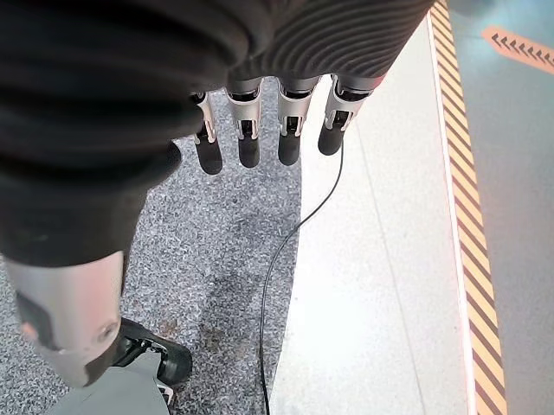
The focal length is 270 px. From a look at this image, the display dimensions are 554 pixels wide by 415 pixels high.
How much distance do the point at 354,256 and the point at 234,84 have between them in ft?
1.877

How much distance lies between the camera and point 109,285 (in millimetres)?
77

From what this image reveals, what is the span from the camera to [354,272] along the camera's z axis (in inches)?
24.04

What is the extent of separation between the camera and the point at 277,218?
1.992 feet

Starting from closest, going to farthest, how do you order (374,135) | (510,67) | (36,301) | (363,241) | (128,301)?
(36,301)
(128,301)
(363,241)
(374,135)
(510,67)

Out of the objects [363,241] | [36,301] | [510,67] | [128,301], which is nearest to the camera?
[36,301]

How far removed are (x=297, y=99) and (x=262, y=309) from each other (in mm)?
462

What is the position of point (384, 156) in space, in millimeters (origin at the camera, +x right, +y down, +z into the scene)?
(324, -182, 745)

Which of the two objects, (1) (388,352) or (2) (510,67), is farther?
(2) (510,67)

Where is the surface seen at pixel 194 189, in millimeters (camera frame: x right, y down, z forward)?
(-151, -72, 581)

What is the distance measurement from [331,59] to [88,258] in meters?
0.091

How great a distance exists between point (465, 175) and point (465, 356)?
48.4cm

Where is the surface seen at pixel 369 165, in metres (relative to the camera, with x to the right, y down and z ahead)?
(0.273, -0.154, 0.722)

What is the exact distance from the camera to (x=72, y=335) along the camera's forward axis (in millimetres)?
78

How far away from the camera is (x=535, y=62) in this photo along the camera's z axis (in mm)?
1040

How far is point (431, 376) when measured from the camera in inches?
22.21

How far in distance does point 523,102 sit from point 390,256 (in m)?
0.844

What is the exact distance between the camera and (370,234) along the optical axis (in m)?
0.651

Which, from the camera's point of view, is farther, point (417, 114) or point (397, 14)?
point (417, 114)

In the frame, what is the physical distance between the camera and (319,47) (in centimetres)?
8.1

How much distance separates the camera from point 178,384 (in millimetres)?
466

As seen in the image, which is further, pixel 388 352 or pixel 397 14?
pixel 388 352

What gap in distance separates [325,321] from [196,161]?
1.425 feet
